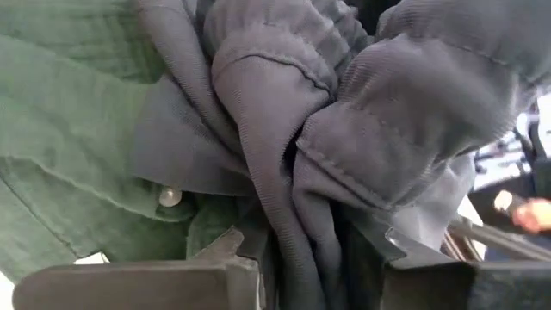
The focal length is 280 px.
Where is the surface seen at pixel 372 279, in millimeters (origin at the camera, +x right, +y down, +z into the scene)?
(23, 29, 67)

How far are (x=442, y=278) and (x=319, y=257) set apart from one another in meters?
0.04

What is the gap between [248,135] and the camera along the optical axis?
90 mm

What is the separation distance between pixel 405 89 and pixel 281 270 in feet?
0.22

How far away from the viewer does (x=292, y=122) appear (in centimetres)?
9.0

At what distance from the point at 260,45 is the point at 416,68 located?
0.169 ft

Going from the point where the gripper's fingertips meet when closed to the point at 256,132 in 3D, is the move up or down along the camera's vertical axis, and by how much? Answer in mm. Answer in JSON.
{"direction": "up", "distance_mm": 27}

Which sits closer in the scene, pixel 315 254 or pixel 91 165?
pixel 315 254

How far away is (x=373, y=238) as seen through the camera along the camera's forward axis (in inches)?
2.67

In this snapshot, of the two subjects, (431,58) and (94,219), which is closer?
(431,58)

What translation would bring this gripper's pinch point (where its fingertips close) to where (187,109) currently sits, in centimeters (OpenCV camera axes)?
(-4.7, -3.9, 0.4)

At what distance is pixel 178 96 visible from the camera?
0.11 metres

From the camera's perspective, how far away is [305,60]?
9.9cm

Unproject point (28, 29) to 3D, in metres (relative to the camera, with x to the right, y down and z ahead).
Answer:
(-0.107, -0.055, 0.118)

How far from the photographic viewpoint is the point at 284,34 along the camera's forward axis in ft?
0.33

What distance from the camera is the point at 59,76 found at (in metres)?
0.12

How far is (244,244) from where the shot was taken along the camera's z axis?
0.07m

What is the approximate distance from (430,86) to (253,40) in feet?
0.20

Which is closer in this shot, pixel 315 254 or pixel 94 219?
pixel 315 254

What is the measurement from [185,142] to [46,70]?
71mm

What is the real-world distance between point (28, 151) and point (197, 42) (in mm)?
84

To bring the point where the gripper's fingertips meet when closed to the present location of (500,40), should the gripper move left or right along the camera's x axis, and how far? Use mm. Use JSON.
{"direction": "right", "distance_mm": 56}

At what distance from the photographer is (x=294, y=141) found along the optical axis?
0.301ft

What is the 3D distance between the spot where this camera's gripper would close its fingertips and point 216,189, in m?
0.04

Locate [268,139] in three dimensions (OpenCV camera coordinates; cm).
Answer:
(-0.3, -0.6, 8.9)
